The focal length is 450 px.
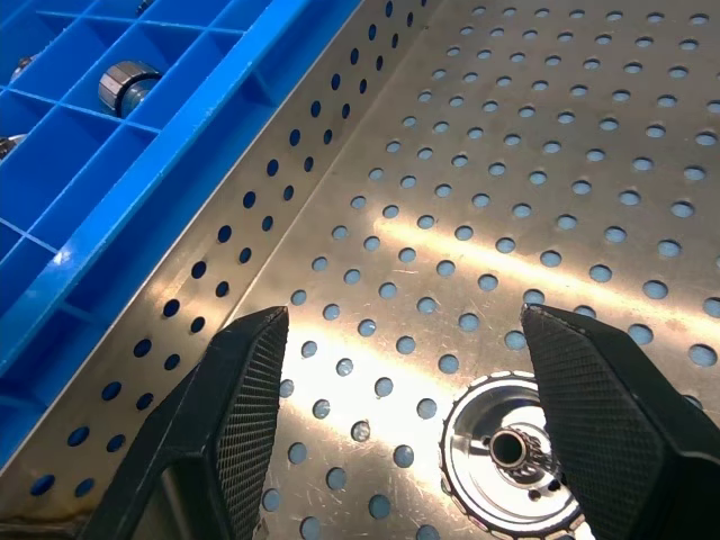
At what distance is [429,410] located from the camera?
5.83 inches

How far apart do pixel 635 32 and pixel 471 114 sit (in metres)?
0.082

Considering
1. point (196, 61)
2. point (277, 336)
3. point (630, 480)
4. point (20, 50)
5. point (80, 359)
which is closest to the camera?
point (630, 480)

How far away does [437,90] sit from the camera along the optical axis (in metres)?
0.213

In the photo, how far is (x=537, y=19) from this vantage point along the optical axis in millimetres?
218

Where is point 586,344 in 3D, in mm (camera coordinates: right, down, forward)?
(41, 13, 77)

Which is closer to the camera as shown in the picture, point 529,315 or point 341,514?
point 529,315

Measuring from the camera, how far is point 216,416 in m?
0.063

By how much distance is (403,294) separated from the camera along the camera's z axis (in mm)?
169

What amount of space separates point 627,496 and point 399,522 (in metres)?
0.086

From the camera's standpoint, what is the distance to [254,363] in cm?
7.6

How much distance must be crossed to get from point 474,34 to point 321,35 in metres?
0.092

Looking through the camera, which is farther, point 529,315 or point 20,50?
point 20,50

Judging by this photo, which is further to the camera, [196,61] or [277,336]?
[196,61]

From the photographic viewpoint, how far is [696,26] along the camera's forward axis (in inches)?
7.44

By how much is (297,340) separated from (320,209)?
60 millimetres

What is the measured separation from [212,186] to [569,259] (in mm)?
130

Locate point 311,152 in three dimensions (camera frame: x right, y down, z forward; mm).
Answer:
(-18, -51, 192)

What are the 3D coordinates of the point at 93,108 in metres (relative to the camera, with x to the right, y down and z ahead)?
(-0.122, -0.077, 0.209)

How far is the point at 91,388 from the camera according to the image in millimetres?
134

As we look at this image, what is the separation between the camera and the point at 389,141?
20.7 centimetres

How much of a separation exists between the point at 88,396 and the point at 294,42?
0.462ft

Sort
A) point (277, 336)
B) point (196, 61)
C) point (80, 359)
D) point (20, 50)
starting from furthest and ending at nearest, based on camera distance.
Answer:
1. point (20, 50)
2. point (196, 61)
3. point (80, 359)
4. point (277, 336)
